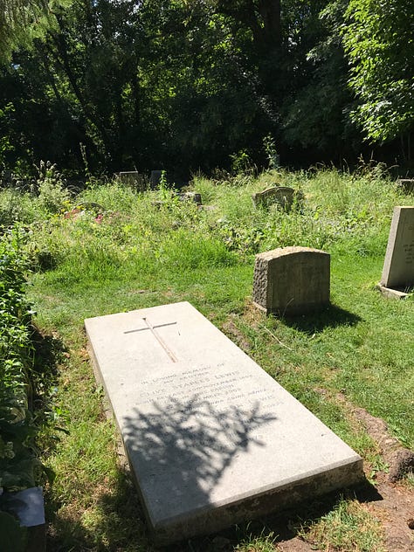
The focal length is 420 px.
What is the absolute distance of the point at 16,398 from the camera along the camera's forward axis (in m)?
2.26

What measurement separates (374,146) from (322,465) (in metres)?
16.1

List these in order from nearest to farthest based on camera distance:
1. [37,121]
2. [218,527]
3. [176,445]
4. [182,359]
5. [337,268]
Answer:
[218,527], [176,445], [182,359], [337,268], [37,121]

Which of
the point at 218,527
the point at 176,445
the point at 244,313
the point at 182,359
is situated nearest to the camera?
the point at 218,527

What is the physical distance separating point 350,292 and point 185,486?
12.7 ft

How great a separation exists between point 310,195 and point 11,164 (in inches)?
604

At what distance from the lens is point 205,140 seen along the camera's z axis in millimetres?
18391

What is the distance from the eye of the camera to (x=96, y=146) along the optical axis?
72.8ft

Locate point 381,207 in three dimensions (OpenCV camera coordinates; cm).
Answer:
(360, -142, 872)

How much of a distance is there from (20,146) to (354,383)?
20.5 m

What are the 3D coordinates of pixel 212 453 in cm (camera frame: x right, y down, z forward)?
(3, 104, 246)

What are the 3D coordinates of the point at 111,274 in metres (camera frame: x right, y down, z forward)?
(-1.39, -0.02, 6.13)

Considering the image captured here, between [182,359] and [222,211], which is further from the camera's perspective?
[222,211]

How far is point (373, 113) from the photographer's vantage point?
10.7 meters

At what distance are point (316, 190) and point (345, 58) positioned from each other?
7.30 metres

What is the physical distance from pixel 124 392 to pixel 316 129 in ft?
49.9

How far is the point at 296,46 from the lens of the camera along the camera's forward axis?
57.9 ft

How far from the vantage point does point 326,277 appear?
4832 millimetres

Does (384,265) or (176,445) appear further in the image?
(384,265)

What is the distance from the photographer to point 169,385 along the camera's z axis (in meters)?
3.15

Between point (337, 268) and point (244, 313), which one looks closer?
point (244, 313)

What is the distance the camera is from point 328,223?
8.25m

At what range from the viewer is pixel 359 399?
3273 millimetres
